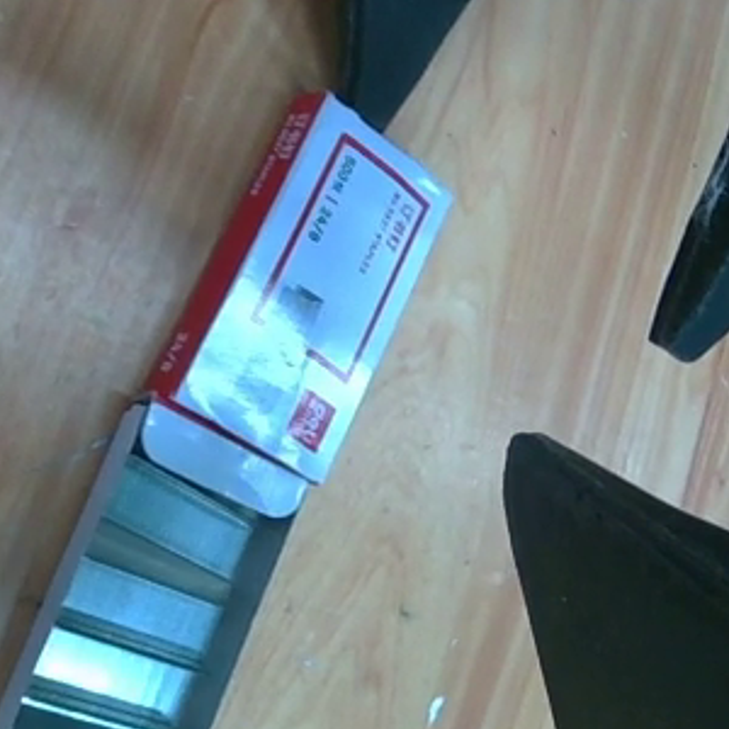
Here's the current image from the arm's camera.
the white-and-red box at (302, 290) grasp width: 39 millimeters
